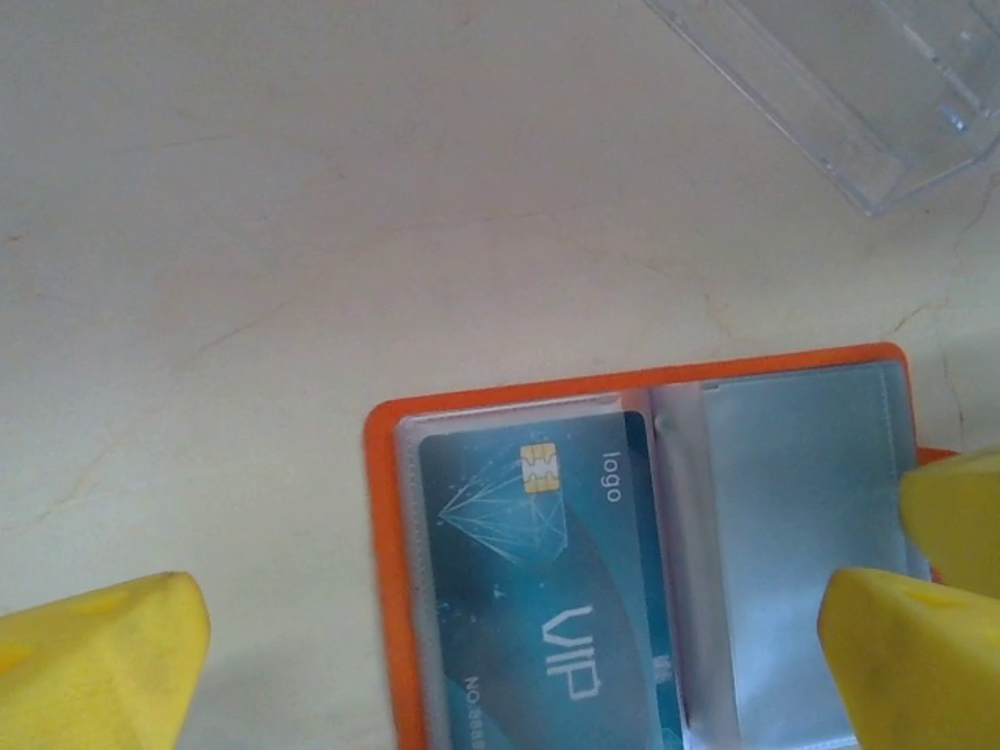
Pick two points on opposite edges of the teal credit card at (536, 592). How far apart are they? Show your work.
Actual span ≈ 5.4 cm
Edge pixels: (435, 604), (662, 579)
Apparent span = √((662 − 435)² + (604 − 579)²) = 228 px
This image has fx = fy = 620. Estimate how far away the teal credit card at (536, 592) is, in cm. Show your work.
Depth = focal length × actual span / apparent span = 620 × 5.4 / 228 = 14.7 cm
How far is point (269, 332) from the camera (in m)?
0.14
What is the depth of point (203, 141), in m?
0.14
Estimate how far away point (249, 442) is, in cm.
14.0
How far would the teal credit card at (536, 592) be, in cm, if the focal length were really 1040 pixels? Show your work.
Depth = focal length × actual span / apparent span = 1040 × 5.4 / 228 = 24.6 cm
